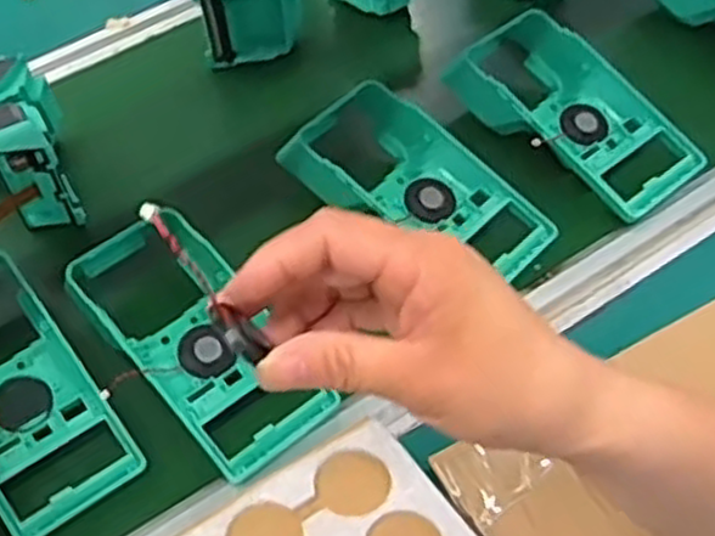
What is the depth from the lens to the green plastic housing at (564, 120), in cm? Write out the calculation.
Opposite edges: (486, 36), (662, 203)
Real span across the view ~ 17.5 cm
Span in pixels = sqrt((662 - 486)**2 + (203 - 36)**2) = 243 px
Focal length ~ 860 px
Depth = focal length * real span / span in pixels = 860 * 17.5 / 243 = 61.9 cm
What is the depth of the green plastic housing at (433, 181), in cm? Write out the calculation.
Opposite edges: (320, 111), (517, 278)
Real span across the view ~ 17.2 cm
Span in pixels = sqrt((517 - 320)**2 + (278 - 111)**2) = 258 px
Depth = focal length * real span / span in pixels = 860 * 17.2 / 258 = 57.3 cm
